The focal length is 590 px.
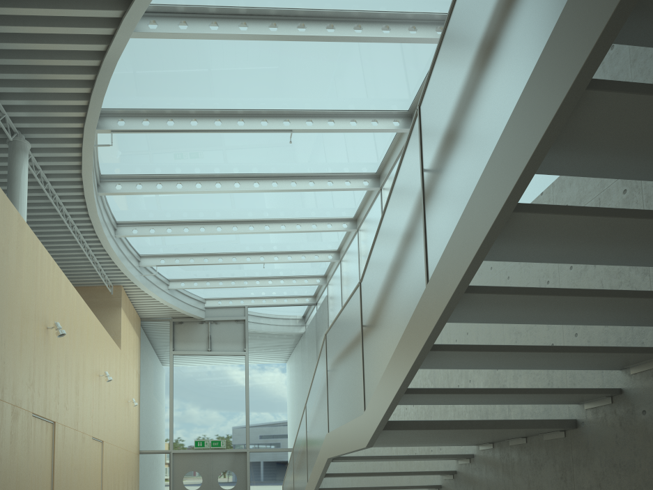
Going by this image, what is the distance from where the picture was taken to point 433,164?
314cm

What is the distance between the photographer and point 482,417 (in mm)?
5718

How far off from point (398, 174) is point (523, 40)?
1.46 meters

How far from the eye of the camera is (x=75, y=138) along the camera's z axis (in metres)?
7.81

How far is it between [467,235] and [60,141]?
6531 millimetres

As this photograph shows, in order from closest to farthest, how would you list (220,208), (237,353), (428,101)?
1. (428,101)
2. (220,208)
3. (237,353)

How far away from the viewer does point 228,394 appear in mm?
15315

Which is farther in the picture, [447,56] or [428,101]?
[428,101]

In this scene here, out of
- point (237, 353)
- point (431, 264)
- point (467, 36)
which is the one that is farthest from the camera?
point (237, 353)

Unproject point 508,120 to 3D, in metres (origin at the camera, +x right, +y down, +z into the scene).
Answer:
(0.64, -0.42, 2.33)

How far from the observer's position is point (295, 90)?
8.18 m

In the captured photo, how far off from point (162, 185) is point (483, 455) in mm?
6806

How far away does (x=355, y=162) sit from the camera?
10.0 meters

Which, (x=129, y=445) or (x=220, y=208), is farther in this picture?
(x=129, y=445)

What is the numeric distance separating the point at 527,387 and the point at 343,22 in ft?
14.2

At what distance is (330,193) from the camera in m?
11.0

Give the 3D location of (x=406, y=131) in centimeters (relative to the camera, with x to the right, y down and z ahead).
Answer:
(109, -147, 891)

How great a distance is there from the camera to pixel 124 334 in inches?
510

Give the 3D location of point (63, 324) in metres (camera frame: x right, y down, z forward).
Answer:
(-3.57, 1.04, 8.02)

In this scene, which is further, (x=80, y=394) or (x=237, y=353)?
(x=237, y=353)

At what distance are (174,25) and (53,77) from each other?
1.33 meters

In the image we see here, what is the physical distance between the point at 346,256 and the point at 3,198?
7.72 metres

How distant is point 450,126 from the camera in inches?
116
